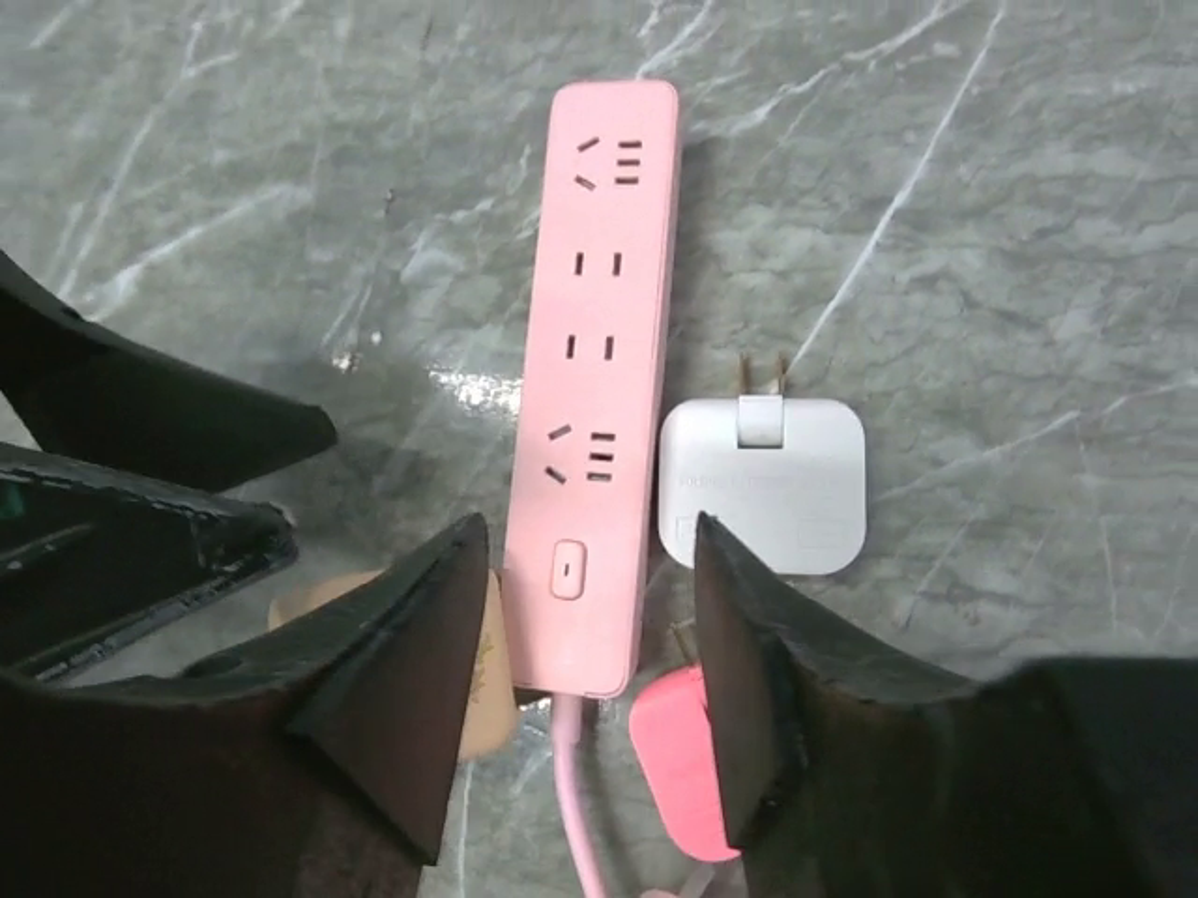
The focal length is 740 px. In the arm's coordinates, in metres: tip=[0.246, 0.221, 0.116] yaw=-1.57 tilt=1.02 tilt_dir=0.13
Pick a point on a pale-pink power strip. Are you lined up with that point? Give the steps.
Pale-pink power strip: at (609, 204)
Where the gripper would land if lowered vertically: (657, 539)
Error right in the image ≈ -0.014 m
Error up in the image ≈ 0.109 m
Image right, in the arm's axes = (cos(yaw), sin(yaw)) = (cos(-1.57), sin(-1.57)) = (0.001, -1.000)
Image up, in the arm's axes = (-sin(yaw), cos(yaw)) = (1.000, 0.001)
Move = error right × image right + error up × image up = -0.014 × (0.001, -1.000) + 0.109 × (1.000, 0.001) = (0.109, 0.014) m
Goal = tip + move = (0.246, 0.221) + (0.109, 0.014) = (0.355, 0.235) m
Length of the move = √(0.109² + 0.014²) = 0.110 m
Lined up (within 0.02 m)? 0.110 ≥ 0.02, so no
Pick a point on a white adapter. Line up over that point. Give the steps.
White adapter: at (772, 466)
Where the gripper would land if lowered vertically: (657, 539)
Error right in the image ≈ 0.036 m
Error up in the image ≈ 0.023 m
Image right, in the arm's axes = (cos(yaw), sin(yaw)) = (cos(-1.57), sin(-1.57)) = (0.001, -1.000)
Image up, in the arm's axes = (-sin(yaw), cos(yaw)) = (1.000, 0.001)
Move = error right × image right + error up × image up = 0.036 × (0.001, -1.000) + 0.023 × (1.000, 0.001) = (0.023, -0.036) m
Goal = tip + move = (0.246, 0.221) + (0.023, -0.036) = (0.269, 0.185) m
Length of the move = √(0.023² + (-0.036)²) = 0.043 m
Lined up before moving (within 0.02 m)? 0.043 ≥ 0.02, so no
